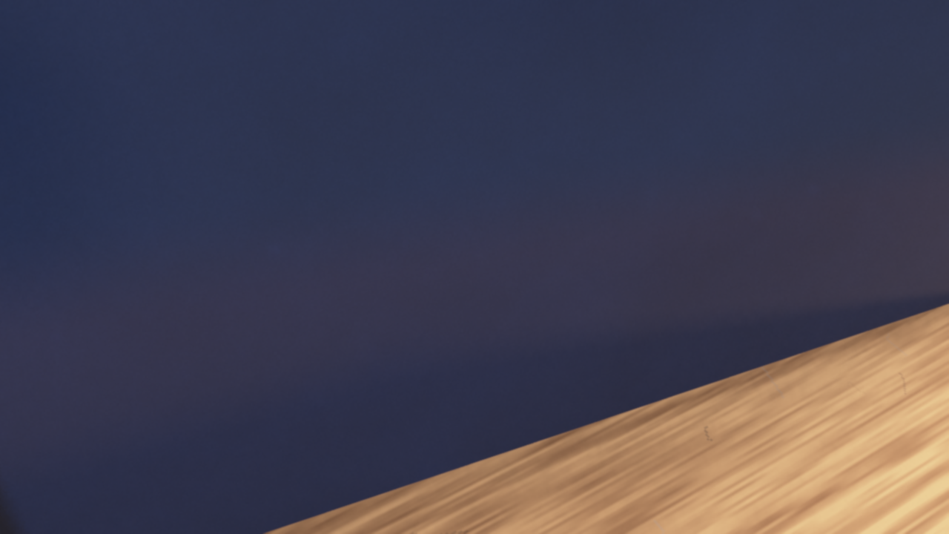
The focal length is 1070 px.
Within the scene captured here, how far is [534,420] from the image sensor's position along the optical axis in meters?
0.295

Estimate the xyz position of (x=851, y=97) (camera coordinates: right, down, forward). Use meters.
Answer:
(0.091, -0.041, 0.259)

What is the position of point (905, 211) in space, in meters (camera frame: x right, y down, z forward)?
(0.122, -0.016, 0.302)

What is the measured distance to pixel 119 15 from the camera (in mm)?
171

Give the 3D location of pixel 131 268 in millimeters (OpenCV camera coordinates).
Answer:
(-66, 0, 205)

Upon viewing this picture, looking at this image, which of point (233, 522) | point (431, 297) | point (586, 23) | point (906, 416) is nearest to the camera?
point (586, 23)

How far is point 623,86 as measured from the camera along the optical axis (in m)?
0.226

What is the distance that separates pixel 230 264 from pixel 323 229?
20 millimetres

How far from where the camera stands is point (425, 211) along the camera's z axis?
0.744ft

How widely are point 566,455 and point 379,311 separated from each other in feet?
0.285

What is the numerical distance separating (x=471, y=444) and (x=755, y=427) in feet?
0.277

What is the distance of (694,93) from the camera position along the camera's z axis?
9.29 inches

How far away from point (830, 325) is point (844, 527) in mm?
67

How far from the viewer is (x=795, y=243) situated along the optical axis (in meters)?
0.290

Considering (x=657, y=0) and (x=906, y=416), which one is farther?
(x=906, y=416)

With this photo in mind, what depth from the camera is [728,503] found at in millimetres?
290

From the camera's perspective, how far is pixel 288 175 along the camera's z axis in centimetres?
20.6

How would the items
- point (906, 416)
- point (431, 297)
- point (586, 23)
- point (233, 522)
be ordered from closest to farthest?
point (586, 23) → point (431, 297) → point (233, 522) → point (906, 416)

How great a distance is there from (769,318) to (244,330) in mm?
158

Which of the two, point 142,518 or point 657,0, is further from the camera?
point 142,518

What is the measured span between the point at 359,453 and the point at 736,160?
0.119m

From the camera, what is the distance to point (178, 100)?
0.185 metres
